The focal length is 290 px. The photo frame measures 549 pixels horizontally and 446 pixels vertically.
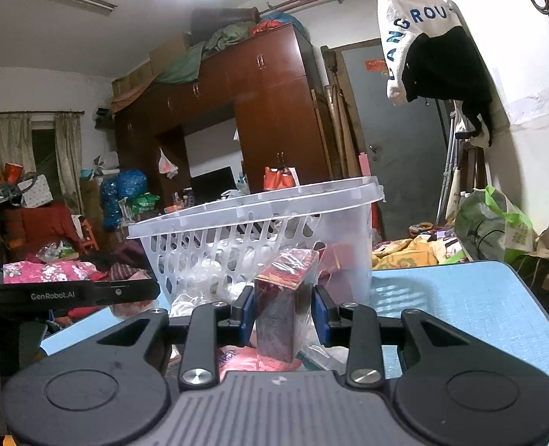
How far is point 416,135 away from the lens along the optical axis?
2328mm

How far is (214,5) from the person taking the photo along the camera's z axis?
2.656 metres

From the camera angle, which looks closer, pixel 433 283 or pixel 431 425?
pixel 431 425

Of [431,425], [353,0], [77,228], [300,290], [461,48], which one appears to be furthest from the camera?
[77,228]

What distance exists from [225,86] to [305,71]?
83.5cm

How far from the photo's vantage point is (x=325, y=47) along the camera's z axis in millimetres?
2664

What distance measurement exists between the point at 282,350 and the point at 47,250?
3265 millimetres

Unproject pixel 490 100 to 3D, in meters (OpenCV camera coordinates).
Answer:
(0.916, -0.527, 0.882)

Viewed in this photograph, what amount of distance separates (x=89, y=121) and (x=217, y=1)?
243.6 cm

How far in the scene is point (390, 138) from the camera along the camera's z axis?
7.963 ft

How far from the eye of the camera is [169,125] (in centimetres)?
301.9

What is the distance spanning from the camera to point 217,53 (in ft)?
8.458

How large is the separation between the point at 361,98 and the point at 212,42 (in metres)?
1.657

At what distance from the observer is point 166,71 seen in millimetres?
2854

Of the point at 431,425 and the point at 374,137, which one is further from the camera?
the point at 374,137

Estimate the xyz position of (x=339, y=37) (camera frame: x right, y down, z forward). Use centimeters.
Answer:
(68.5, -200.5, 257.7)

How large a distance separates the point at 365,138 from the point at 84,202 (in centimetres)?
355.1

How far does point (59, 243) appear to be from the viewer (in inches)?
99.54

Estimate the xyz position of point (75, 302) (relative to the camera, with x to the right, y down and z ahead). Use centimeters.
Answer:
(-13.5, 5.3, 15.5)

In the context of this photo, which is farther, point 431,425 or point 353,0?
point 353,0

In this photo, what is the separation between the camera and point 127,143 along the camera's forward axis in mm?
3366

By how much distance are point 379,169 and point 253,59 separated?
5.266 feet

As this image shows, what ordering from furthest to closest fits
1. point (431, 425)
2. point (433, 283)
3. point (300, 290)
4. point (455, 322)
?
point (433, 283)
point (455, 322)
point (300, 290)
point (431, 425)
